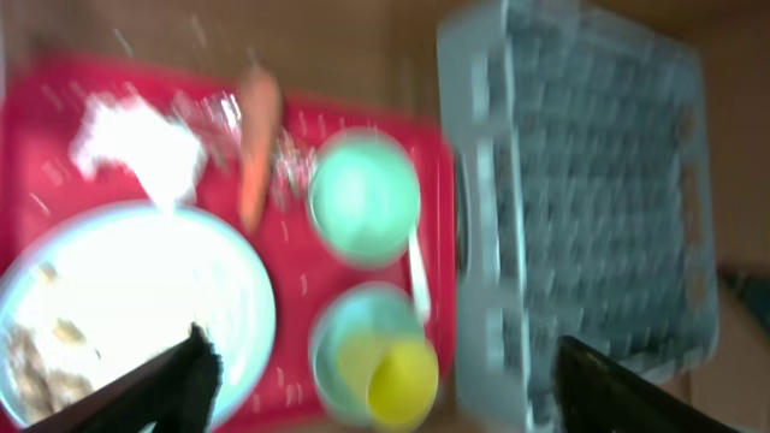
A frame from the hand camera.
Query: In this image, is the plate located at (140, 260) less than 20 cm from the tips of the fingers? Write 1 for yes and 0 for no.
Result: 0
Query: teleop check: sideways distance from claw to the red tray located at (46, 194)? Report lengths in cm. Count left as positive.
Result: 24.6
Query: I'd like the distance from the camera to the red tray. Report lengths in cm.
Result: 28.0
